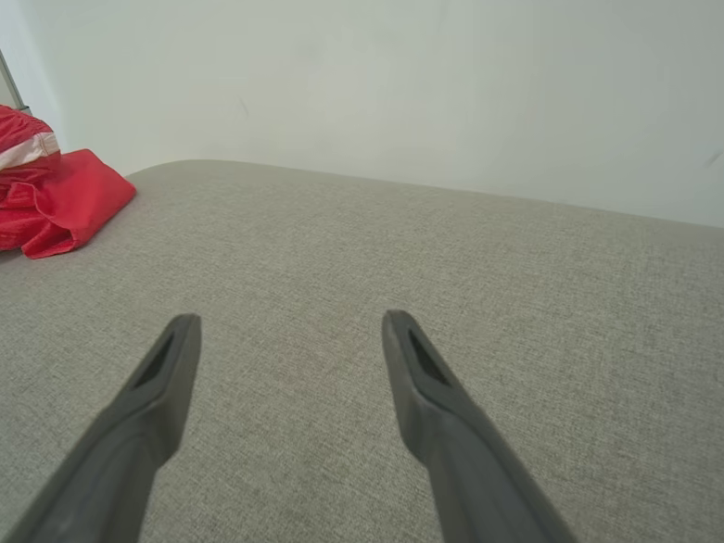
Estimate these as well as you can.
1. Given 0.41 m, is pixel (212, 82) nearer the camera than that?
no
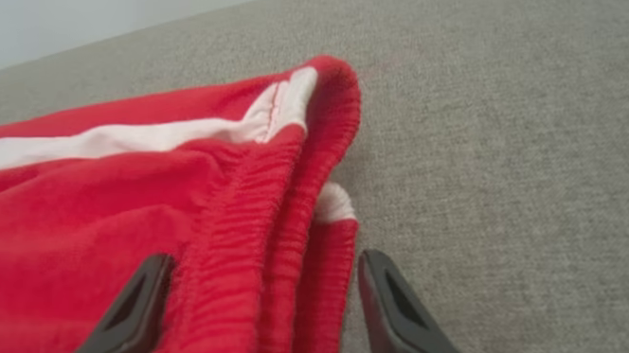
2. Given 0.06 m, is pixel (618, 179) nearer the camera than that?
no
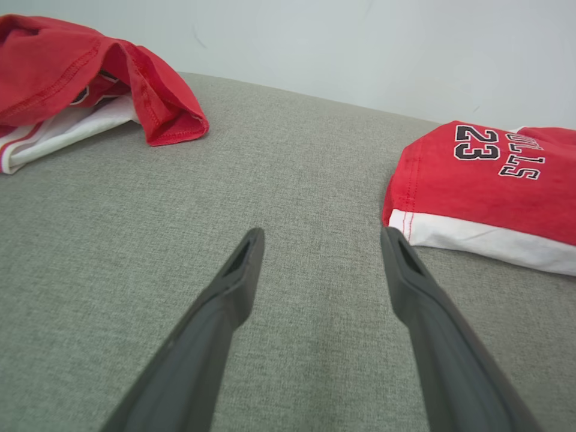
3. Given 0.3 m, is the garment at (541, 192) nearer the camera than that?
yes
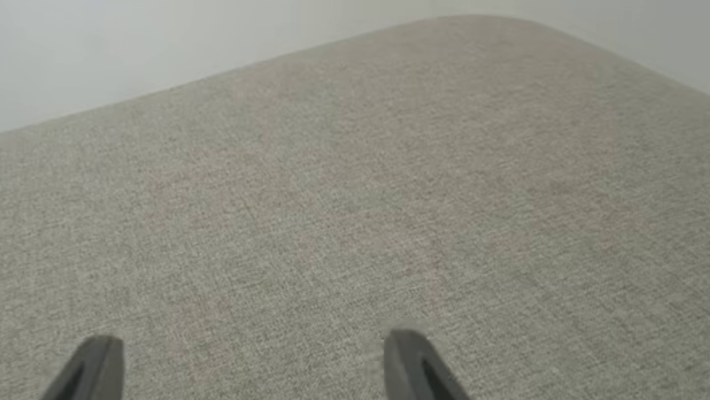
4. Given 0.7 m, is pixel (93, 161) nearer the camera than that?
yes
